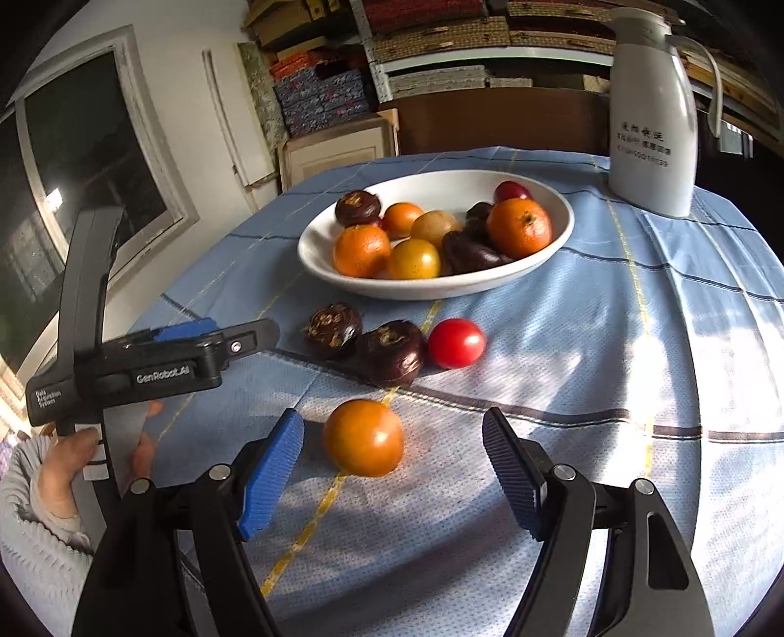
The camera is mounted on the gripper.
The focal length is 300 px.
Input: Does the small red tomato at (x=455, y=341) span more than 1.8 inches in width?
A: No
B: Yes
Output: A: No
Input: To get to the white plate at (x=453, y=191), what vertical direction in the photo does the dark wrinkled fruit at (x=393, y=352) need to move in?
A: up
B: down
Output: A: up
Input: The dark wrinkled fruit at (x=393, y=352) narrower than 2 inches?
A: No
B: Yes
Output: B: Yes
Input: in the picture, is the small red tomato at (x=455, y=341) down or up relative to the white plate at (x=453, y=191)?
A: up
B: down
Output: B: down
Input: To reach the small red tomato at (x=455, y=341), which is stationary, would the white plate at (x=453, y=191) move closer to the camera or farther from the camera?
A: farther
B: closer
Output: B: closer
